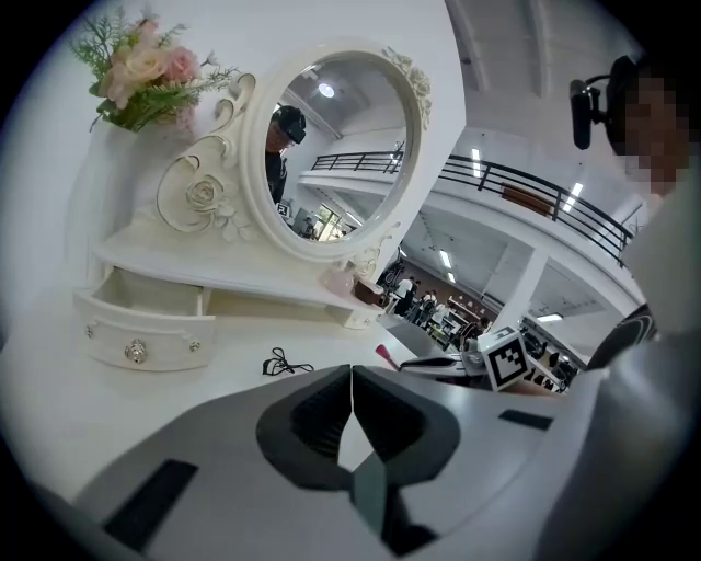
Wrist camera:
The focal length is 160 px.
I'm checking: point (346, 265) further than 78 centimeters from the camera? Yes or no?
No
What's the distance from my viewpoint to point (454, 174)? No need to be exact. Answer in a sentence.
Relative to the camera, point (454, 174) sits at a depth of 245 centimeters.
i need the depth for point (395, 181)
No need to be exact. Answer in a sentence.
From the look of it, point (395, 181) is 55 centimeters from the camera.
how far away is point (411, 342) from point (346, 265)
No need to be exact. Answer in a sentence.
The direct distance between point (346, 265) and point (411, 342) works out to 82 centimeters.
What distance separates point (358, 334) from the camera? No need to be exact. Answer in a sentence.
Point (358, 334) has a depth from the camera of 54 centimeters.
